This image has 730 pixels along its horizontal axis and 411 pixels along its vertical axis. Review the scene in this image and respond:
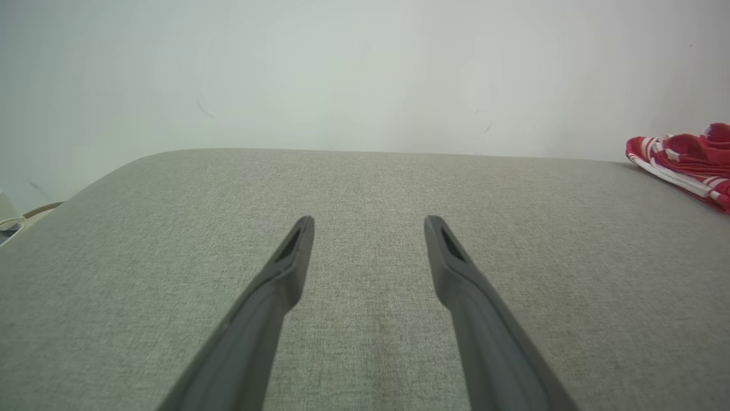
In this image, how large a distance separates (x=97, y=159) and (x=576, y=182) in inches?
33.12

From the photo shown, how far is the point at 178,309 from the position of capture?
172 millimetres

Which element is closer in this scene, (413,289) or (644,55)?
(413,289)

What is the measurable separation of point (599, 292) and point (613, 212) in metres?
0.135

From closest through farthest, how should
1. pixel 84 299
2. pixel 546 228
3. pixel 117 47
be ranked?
1. pixel 84 299
2. pixel 546 228
3. pixel 117 47

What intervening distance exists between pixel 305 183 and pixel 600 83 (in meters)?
0.611

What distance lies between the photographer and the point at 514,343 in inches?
2.36

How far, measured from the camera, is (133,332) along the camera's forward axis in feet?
0.523

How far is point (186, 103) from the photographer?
1.657 feet

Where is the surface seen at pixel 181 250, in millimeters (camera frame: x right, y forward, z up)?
(-140, 212, -26)

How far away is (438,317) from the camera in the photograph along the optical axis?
174mm

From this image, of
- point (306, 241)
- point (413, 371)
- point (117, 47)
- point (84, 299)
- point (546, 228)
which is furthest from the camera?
point (117, 47)

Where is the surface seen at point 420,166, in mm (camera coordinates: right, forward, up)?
(73, 358, 66)

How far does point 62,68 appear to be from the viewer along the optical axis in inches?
18.08

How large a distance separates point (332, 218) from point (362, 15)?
391 mm

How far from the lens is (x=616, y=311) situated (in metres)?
0.180

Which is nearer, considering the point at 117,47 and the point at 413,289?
the point at 413,289

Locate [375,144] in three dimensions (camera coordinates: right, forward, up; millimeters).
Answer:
(25, 565, 149)

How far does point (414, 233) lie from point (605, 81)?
0.584 meters

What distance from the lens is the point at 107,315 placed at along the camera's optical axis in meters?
0.167

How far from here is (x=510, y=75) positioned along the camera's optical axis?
50.5cm

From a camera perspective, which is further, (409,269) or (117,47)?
(117,47)

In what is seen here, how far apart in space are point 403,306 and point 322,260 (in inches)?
2.68
